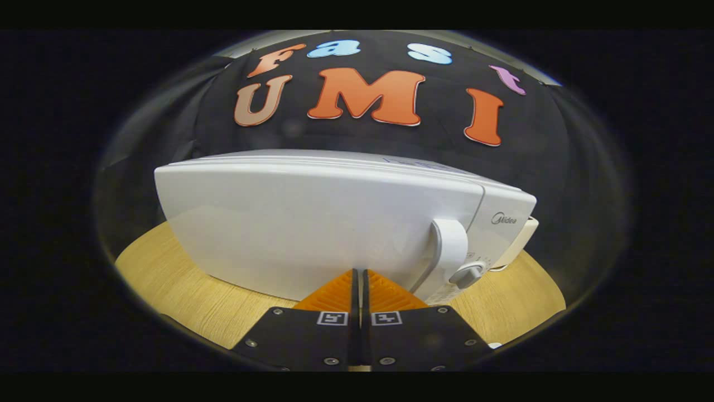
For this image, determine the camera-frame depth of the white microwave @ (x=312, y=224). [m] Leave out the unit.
0.129
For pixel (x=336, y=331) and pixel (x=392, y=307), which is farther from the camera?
pixel (x=392, y=307)
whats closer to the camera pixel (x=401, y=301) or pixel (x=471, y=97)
pixel (x=401, y=301)
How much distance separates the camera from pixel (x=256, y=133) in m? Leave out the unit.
0.602
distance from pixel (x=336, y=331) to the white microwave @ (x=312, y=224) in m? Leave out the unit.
0.087
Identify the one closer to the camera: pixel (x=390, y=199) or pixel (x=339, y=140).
pixel (x=390, y=199)
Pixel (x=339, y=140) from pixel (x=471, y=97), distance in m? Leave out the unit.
0.526
